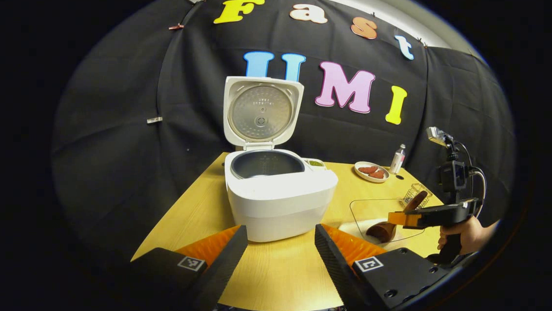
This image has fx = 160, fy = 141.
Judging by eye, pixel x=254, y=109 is 445 millimetres from the camera.
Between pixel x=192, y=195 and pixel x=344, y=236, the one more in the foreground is pixel x=344, y=236.
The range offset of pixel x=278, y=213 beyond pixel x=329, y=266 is 184 millimetres.
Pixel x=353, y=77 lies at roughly 695 millimetres from the camera.
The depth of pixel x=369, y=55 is 619 millimetres.
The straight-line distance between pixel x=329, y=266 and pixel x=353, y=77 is 939 millimetres.
